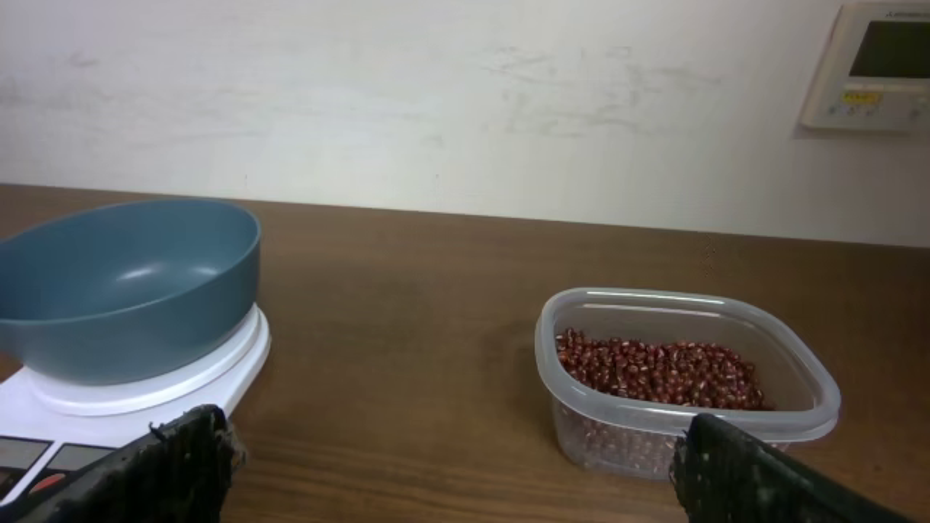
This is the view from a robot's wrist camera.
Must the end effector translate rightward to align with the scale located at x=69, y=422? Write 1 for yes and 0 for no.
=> 0
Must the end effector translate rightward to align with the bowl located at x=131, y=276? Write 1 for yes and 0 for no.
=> 0
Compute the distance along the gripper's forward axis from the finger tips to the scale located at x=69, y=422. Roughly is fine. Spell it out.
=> Fourteen centimetres.
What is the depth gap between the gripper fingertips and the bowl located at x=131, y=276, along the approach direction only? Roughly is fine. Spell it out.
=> Twenty-six centimetres.
